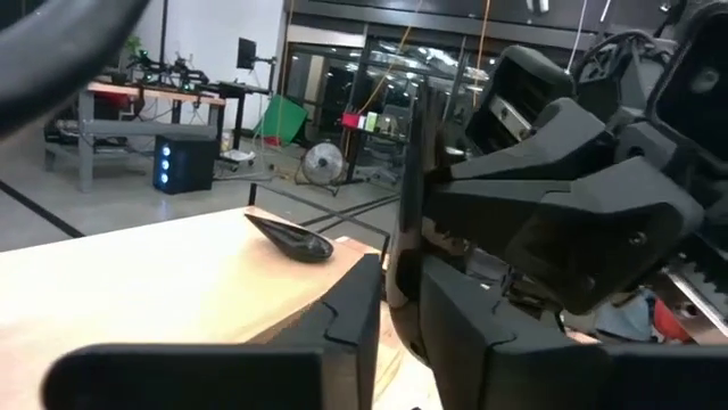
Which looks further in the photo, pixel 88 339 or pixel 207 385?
pixel 88 339

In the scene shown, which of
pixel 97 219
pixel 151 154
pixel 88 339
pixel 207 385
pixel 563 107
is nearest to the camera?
pixel 207 385

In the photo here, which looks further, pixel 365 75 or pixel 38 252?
pixel 365 75

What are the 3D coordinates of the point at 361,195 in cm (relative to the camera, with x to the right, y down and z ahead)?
(-6.0, -15.0, 419.2)

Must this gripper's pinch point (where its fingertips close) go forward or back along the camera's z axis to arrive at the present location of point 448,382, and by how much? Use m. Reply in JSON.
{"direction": "back", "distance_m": 0.031}

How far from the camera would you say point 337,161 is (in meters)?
4.030

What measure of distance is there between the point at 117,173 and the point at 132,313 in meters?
3.864

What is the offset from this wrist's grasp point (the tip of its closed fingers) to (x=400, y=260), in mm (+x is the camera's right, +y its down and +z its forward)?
(0, -4, 2)

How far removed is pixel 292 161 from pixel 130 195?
85.20 inches

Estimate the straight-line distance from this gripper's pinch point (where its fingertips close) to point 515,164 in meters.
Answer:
0.057

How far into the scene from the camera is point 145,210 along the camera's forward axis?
9.164 feet

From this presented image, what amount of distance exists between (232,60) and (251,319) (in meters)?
4.712

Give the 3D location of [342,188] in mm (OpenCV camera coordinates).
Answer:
(-274, -235, 4321)

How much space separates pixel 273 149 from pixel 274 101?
65.0cm

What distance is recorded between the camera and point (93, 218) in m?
2.489

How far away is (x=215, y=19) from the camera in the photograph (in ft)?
13.587

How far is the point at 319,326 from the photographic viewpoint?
0.210ft

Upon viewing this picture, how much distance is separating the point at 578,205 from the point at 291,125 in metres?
5.129

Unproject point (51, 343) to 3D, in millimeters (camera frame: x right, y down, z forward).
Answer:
(-172, 74, 199)

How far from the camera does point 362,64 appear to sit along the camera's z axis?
184.93 inches

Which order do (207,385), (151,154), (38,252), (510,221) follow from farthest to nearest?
1. (151,154)
2. (38,252)
3. (510,221)
4. (207,385)

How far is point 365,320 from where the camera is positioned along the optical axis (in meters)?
0.067

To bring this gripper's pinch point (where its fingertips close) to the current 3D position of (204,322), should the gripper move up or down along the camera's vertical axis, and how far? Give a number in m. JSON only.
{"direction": "down", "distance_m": 0.058}

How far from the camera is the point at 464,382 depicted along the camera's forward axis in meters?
0.070

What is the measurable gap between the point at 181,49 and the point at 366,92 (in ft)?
7.098

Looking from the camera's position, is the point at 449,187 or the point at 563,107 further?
the point at 563,107

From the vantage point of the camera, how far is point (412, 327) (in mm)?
114
